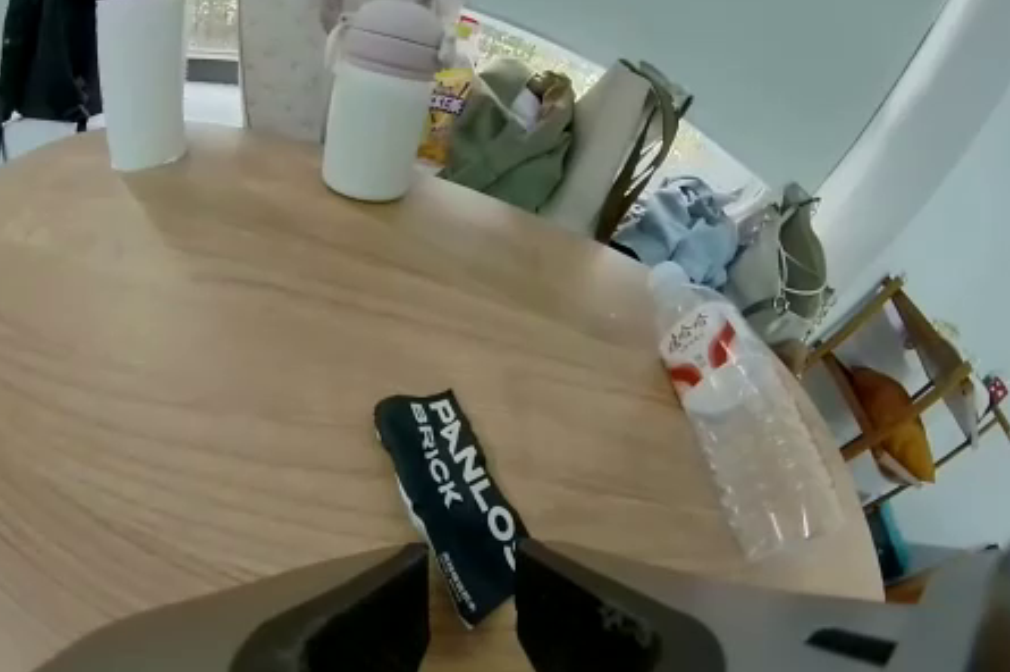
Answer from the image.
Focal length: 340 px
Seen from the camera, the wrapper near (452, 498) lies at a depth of 123 mm.
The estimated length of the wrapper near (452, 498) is 88 mm.
